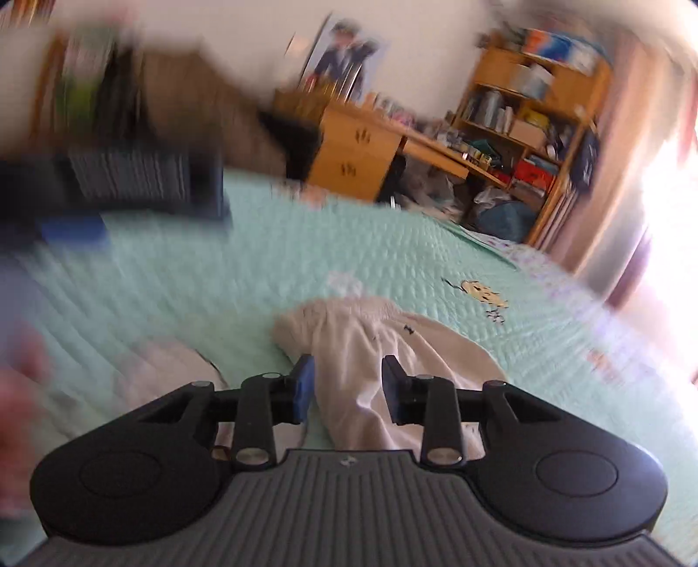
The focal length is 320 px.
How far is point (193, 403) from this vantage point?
0.248 feet

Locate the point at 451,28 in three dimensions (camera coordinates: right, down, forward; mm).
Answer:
(719, -1846, 1718)

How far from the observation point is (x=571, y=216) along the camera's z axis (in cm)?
177.1

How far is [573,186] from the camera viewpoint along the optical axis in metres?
1.725

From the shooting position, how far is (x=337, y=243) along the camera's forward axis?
0.452 m

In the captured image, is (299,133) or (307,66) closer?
(299,133)

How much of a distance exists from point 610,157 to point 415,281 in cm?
214.6

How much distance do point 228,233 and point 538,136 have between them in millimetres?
2176

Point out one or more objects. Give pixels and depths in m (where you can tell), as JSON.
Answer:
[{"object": "beige garment", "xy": [384, 345]}, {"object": "green quilt", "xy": [262, 271], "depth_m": 0.303}]

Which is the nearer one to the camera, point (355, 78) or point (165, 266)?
point (165, 266)

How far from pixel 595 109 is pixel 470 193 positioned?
3.780 ft

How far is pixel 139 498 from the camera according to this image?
3.9cm

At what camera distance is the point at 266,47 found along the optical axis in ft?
4.132

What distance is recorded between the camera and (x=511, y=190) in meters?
1.865

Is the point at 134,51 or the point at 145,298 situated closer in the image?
the point at 145,298

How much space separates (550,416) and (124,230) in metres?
0.323

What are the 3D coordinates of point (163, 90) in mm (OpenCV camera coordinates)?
(-637, -665, 831)

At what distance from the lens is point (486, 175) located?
6.327ft
